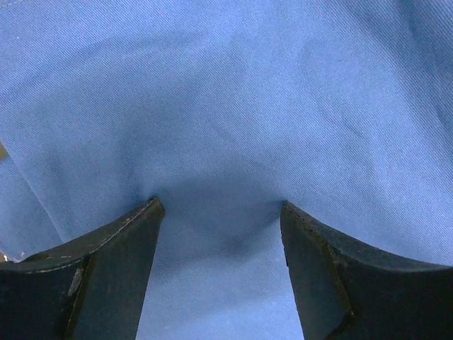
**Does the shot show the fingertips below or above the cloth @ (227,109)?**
below

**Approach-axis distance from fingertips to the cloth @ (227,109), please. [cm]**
2.0

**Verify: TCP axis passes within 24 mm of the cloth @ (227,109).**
no

